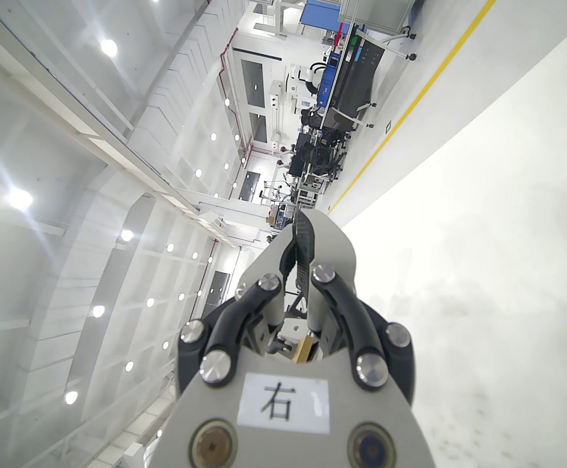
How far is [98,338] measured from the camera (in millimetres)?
3300

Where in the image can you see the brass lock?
(304, 349)

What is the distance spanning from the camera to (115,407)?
378.5cm

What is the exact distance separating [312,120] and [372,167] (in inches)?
81.99

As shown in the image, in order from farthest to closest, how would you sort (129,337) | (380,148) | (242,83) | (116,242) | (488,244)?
(242,83) > (129,337) > (116,242) > (380,148) > (488,244)

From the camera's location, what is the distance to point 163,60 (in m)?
3.95

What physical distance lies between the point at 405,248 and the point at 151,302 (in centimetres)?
562.3

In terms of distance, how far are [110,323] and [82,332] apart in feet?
1.72

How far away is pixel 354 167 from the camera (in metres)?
3.60

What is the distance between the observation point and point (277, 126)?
6.85 m

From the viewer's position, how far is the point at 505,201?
0.19m

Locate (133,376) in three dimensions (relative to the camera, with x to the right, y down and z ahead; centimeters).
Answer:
(-331.9, 350.5, 431.6)

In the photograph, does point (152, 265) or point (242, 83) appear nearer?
point (152, 265)

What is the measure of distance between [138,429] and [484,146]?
7356 mm

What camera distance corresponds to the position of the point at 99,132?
2.38 meters

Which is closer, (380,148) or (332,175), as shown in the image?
(380,148)

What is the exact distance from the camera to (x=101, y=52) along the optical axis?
110.40 inches

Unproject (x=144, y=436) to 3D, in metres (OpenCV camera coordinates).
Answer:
(-3.147, 4.994, 4.197)
